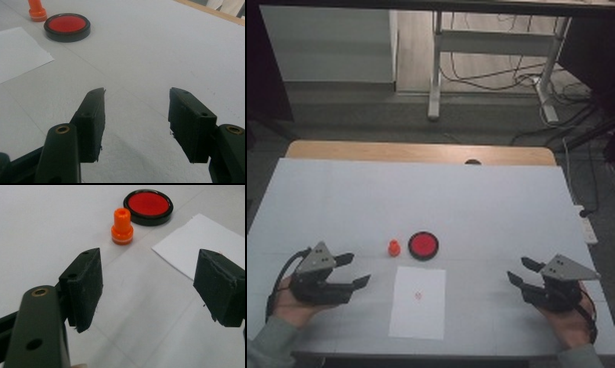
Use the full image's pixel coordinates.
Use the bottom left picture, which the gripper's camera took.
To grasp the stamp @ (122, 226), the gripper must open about 0.022 metres.
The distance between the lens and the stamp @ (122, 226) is 0.187 metres.
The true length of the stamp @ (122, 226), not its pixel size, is 0.040 metres.
